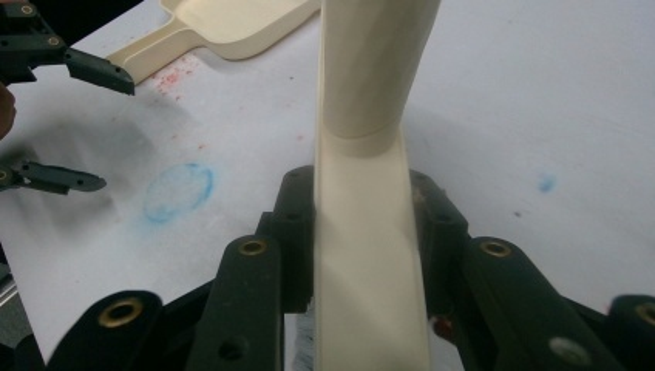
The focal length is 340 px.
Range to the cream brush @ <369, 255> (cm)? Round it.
8

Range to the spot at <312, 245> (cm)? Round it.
8

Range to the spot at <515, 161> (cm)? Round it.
17

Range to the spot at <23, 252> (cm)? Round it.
22

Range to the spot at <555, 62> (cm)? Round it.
21

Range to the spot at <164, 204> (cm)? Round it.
21

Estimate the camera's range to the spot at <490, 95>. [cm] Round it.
20

